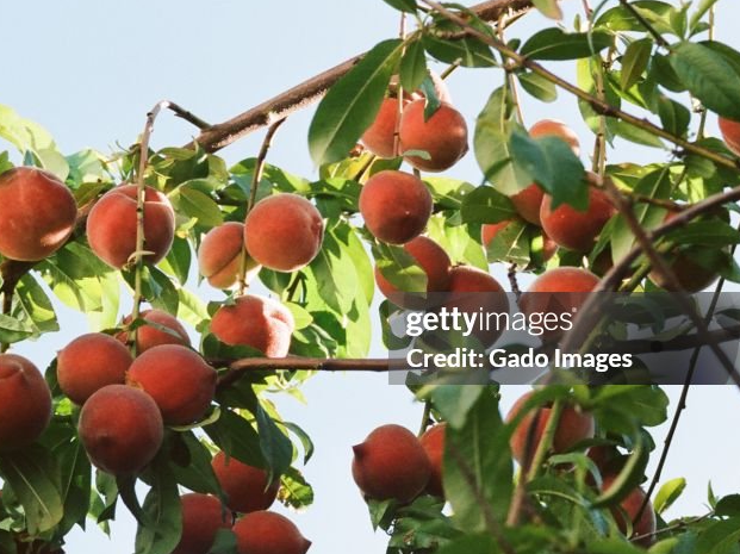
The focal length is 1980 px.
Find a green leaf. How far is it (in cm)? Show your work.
Pixel: (477, 465)
Edges: (474, 387), (477, 530)
Apparent span = √((477 − 474)² + (530 − 387)²) = 143 px
Real span ≈ 8.2 cm
Depth = focal length × real span / apparent span = 1980 × 8.2 / 143 = 113.5 cm
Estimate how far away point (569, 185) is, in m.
1.24
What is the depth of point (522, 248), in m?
1.65
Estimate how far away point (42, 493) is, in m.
1.50
